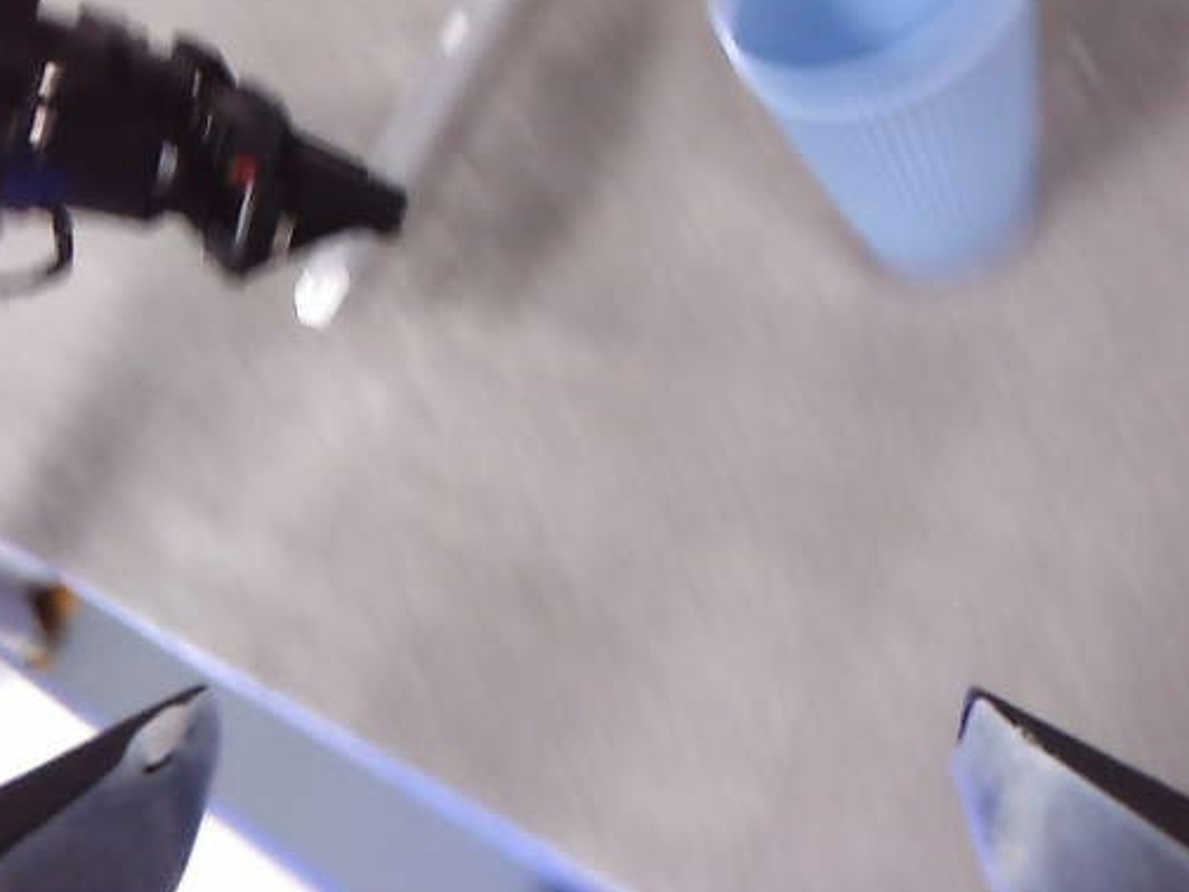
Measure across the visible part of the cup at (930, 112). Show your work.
True span ≈ 7.3 cm
Endpoints: (770, 112), (1039, 112)
Span in the image = 1039 - 770 = 269 px
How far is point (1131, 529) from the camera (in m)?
0.303
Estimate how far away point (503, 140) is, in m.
0.480
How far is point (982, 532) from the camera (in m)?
0.322
